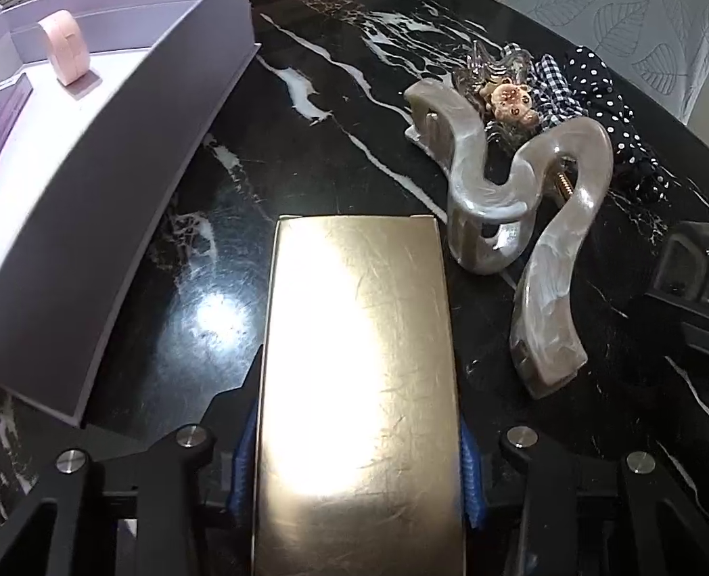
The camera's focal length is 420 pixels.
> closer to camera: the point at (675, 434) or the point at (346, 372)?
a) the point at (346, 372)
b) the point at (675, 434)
a
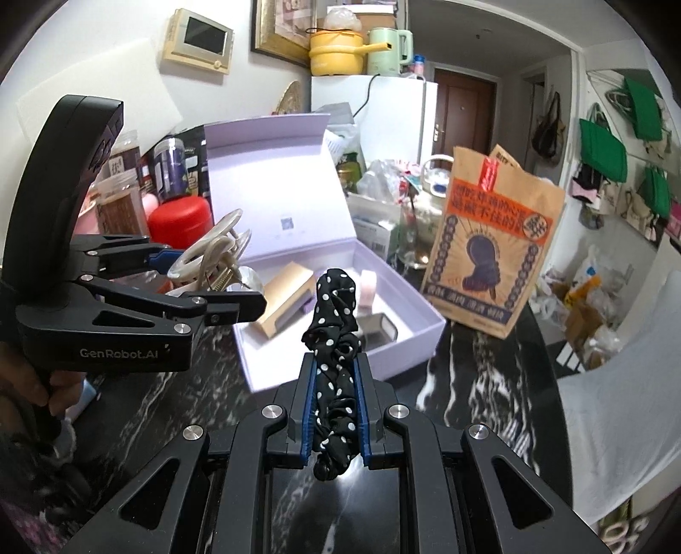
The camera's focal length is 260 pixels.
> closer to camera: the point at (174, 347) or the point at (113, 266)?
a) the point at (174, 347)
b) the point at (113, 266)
a
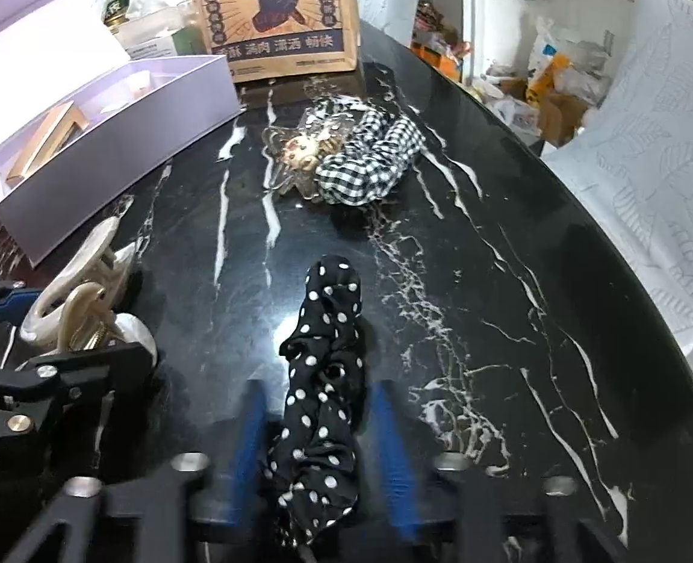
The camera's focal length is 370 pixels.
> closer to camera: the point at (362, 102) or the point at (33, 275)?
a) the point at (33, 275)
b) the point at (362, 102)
a
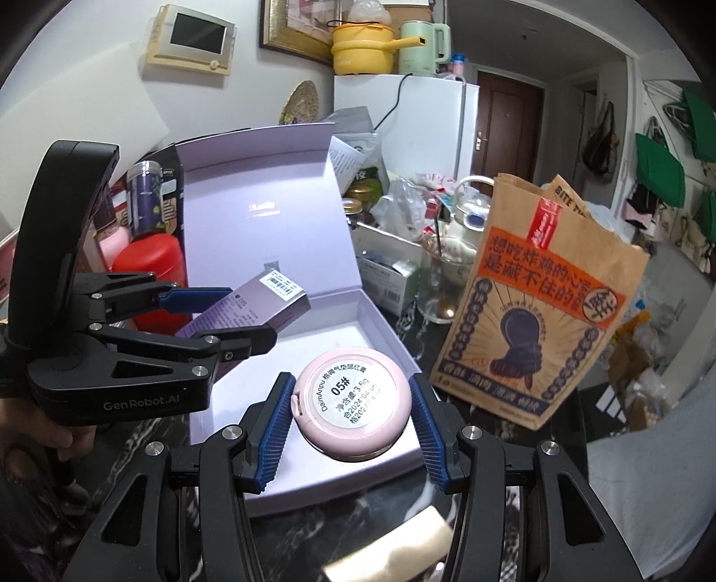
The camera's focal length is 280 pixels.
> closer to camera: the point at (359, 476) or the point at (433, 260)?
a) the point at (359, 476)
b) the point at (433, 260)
a
